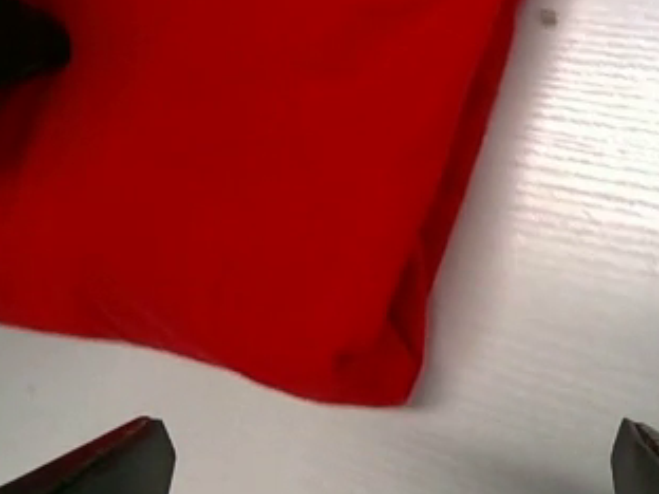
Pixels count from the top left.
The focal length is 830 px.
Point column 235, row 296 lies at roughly twenty-nine centimetres from the camera.
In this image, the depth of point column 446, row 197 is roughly twenty-six centimetres.
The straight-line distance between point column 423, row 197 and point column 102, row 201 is twelve centimetres.
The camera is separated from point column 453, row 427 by twenty-eight centimetres.
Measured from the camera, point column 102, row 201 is thirty-one centimetres away.
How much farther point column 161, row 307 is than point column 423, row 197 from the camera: five centimetres.
